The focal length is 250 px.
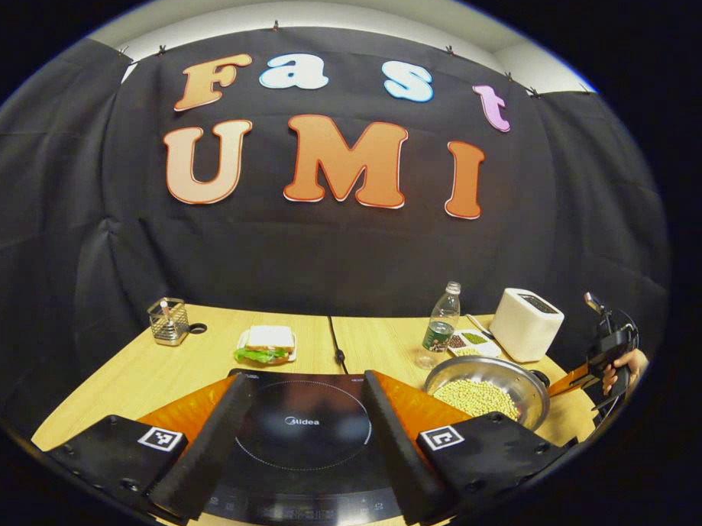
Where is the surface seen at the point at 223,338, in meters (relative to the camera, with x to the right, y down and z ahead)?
(-0.303, 0.213, 0.503)

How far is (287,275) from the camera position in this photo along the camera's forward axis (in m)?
0.715

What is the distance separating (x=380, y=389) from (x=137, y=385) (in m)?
0.443

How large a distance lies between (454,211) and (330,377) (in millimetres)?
642

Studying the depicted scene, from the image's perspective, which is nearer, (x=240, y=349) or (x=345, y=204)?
(x=240, y=349)

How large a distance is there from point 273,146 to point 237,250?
1.225ft

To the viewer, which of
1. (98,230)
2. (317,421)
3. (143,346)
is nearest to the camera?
(317,421)

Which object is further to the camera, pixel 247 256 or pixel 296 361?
pixel 247 256

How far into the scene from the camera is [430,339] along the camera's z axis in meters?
0.504

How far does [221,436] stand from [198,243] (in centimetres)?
73.6

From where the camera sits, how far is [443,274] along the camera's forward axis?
77.7 cm

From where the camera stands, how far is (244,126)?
56.2 centimetres

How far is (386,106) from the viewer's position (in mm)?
596

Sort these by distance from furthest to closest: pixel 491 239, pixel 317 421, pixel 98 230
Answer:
pixel 491 239
pixel 98 230
pixel 317 421

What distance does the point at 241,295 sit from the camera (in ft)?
2.362

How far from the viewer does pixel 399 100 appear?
0.593m

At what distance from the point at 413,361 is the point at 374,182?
54.4 centimetres

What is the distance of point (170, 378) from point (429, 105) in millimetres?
1072

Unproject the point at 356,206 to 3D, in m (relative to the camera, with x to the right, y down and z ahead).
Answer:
(0.019, -0.182, 0.675)

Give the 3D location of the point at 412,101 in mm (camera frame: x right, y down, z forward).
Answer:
(234, -576, 598)

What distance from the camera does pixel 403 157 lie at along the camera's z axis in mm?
647

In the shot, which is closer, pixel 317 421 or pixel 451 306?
pixel 317 421

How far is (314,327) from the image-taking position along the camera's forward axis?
0.651 metres
